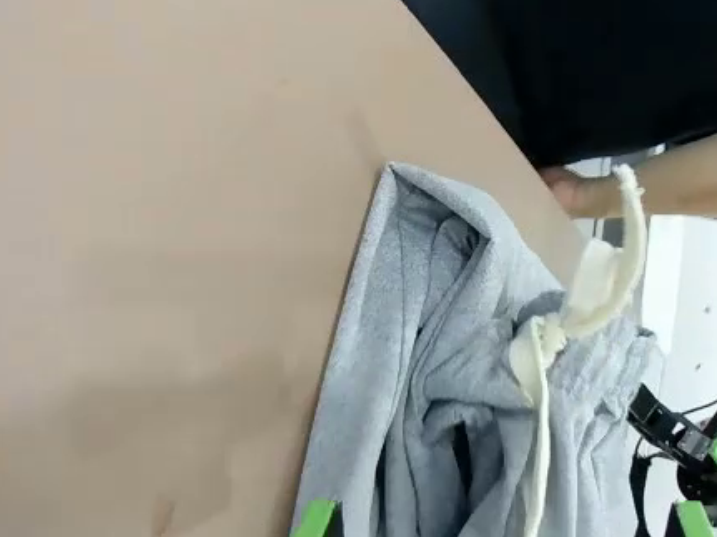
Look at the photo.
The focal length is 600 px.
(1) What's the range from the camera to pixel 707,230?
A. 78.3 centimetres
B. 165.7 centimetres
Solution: B. 165.7 centimetres
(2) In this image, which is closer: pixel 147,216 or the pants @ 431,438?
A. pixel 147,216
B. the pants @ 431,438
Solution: A. pixel 147,216
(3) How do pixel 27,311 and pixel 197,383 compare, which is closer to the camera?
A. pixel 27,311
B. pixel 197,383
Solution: A. pixel 27,311
